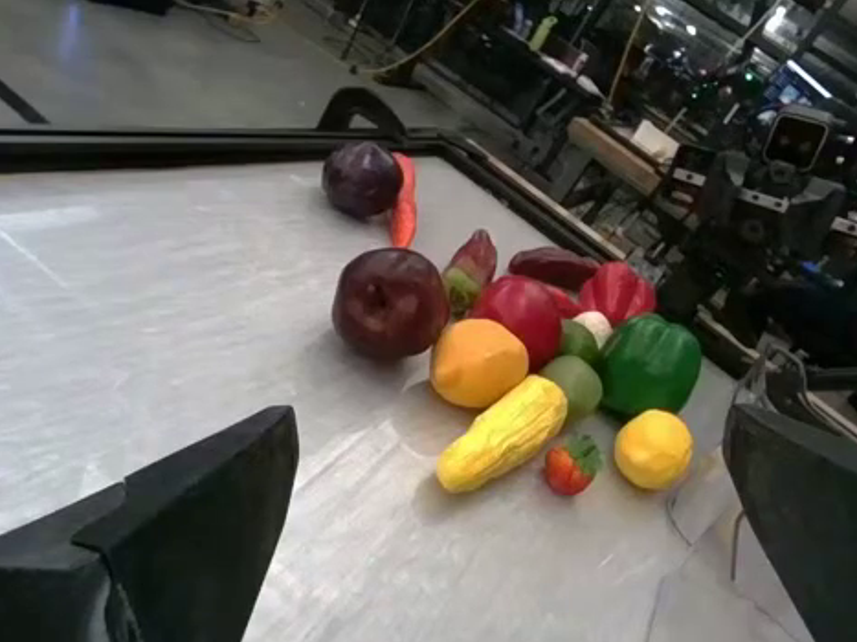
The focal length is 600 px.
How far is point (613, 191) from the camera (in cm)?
270.4
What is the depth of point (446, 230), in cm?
60.2
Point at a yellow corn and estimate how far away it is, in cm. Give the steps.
Position in the image: (501, 433)
Edge pixels: (482, 414), (522, 464)
Size in the image = sqrt((522 - 482)^2 + (464 - 414)^2) = 64 px
Physical size: about 3.5 cm
Depth = focal length * physical size / size in the image = 600 * 3.5 / 64 = 32.8 cm
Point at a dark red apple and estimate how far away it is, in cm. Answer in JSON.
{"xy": [389, 301], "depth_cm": 33.6}
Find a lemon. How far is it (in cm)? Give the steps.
Position in the image: (652, 448)
Edge pixels: (625, 478), (681, 422)
Size in the image = sqrt((681 - 625)^2 + (478 - 422)^2) = 79 px
Physical size: about 5.5 cm
Depth = focal length * physical size / size in the image = 600 * 5.5 / 79 = 41.8 cm
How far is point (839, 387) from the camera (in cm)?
67.2
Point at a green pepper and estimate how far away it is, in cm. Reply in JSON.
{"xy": [648, 362], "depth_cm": 43.6}
